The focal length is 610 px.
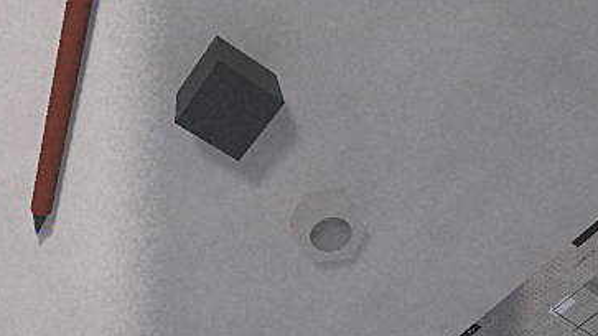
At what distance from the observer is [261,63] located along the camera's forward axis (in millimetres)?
277

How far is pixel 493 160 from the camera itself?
32.0 cm

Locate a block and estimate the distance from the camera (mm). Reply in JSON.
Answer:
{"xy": [228, 99], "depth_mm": 248}

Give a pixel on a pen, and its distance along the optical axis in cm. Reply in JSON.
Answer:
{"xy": [63, 84], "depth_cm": 25.6}

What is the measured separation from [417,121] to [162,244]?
0.468ft

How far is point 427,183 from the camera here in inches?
12.66

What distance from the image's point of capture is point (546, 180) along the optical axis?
1.086 feet

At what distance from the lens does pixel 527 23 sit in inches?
11.32

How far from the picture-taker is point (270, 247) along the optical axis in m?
0.33

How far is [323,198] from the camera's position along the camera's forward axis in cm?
30.7

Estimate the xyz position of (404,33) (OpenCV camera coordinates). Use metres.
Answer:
(0.045, -0.059, 0.281)

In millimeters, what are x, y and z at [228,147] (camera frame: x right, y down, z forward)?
(-30, -9, 258)

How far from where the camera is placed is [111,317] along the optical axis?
33.6 centimetres
